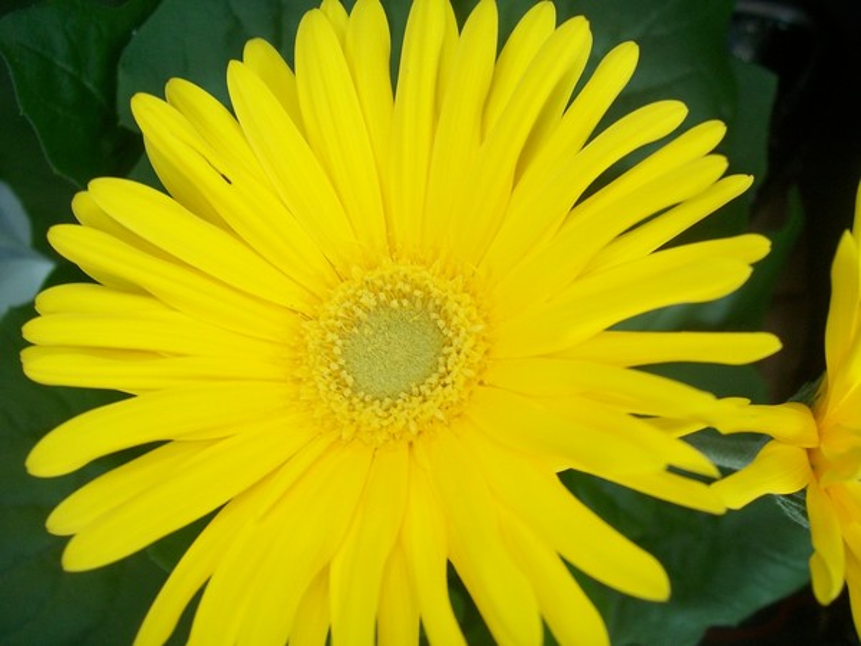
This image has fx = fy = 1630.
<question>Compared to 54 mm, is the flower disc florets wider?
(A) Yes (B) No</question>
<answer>(B) No</answer>
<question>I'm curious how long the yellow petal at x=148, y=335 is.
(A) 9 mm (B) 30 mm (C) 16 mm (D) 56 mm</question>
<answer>(B) 30 mm</answer>
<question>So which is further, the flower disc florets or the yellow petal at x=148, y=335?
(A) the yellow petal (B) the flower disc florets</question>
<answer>(B) the flower disc florets</answer>
